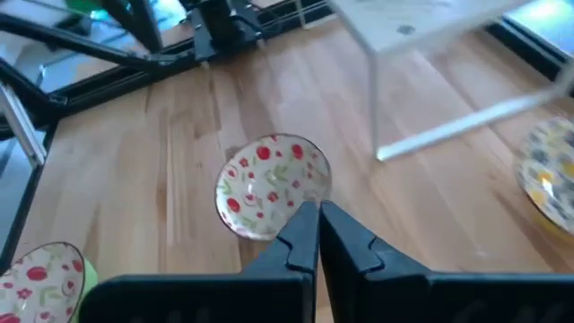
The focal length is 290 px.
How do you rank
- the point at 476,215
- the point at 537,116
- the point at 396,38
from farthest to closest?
the point at 537,116, the point at 476,215, the point at 396,38

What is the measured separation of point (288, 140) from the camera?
328 millimetres

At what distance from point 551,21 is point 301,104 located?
339 mm

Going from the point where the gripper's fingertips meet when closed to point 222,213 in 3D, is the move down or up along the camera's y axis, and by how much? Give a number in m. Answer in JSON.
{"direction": "down", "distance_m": 0.032}

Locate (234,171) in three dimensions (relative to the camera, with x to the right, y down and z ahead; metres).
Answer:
(-0.065, 0.010, 0.326)

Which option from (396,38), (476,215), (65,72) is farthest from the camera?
(65,72)

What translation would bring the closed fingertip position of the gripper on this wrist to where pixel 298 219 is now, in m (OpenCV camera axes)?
(-0.009, -0.002, -0.022)

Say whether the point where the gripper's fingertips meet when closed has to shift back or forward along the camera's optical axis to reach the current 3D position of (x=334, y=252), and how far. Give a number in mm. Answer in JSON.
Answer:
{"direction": "back", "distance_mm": 30}

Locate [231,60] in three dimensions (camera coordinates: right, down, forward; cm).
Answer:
(-10.9, -18.2, 52.0)

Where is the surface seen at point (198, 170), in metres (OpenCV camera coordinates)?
(-0.128, 0.011, 0.396)

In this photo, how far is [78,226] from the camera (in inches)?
15.49

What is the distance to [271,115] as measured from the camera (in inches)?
16.60

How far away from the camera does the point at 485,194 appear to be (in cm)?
28.9

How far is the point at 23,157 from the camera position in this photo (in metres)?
0.51

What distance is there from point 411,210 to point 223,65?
1.296ft

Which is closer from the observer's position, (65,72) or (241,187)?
(241,187)

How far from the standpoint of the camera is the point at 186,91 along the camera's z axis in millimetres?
501

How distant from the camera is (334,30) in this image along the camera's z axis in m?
0.50

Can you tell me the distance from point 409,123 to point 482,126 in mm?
78

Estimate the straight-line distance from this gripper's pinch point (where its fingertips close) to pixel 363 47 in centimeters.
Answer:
17.0

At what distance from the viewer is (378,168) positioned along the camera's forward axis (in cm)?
33.4

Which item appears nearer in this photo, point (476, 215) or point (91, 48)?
point (476, 215)

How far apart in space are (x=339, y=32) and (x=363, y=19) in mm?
271

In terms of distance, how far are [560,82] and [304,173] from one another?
11.94 inches

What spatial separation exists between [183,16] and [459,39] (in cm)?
55.3

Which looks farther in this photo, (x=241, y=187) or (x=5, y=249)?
(x=5, y=249)

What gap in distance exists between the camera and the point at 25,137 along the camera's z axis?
1.585 ft
